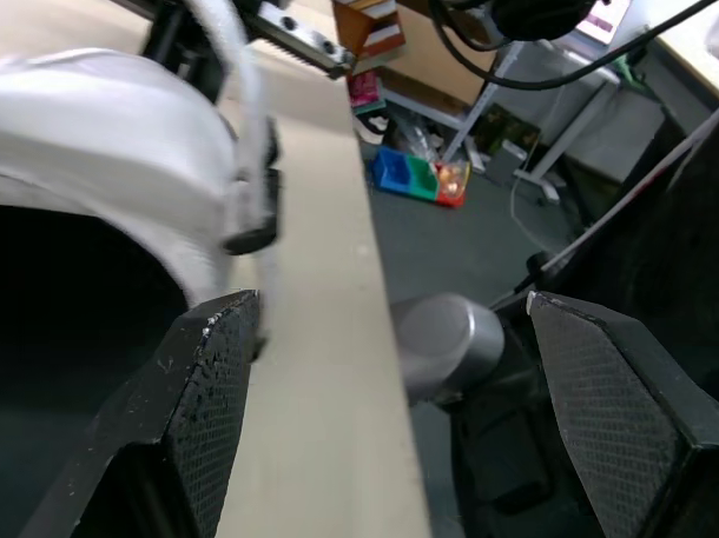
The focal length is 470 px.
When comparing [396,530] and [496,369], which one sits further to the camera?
[496,369]

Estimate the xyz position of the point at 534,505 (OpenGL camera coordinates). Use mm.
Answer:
(118, -160, -311)

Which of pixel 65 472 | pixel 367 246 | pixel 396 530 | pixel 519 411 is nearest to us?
pixel 65 472

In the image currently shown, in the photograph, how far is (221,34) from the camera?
0.404 feet

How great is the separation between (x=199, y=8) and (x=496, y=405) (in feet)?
1.146

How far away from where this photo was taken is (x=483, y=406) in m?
0.394

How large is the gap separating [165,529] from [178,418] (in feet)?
0.051

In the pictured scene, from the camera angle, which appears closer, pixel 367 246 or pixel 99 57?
pixel 99 57

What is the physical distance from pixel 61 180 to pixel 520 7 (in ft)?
0.906

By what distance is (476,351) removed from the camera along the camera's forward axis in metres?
0.410

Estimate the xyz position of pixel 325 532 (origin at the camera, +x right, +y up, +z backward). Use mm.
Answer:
(-12, -90, -157)

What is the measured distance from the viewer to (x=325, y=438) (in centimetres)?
17.8

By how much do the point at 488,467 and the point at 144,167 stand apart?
0.335 m

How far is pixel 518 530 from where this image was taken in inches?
12.46

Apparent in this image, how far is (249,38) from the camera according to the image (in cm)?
18.5

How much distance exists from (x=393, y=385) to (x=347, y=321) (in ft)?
0.116

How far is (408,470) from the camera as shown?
182mm

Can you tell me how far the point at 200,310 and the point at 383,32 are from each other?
1.361 m

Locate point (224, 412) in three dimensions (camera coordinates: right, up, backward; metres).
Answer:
(-0.022, -0.024, -0.076)

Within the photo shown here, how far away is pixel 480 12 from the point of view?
11.50 inches

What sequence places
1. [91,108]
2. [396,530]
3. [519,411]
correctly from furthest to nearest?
[519,411], [396,530], [91,108]

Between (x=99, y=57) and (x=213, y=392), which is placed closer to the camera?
(x=213, y=392)

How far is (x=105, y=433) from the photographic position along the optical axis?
0.057 meters
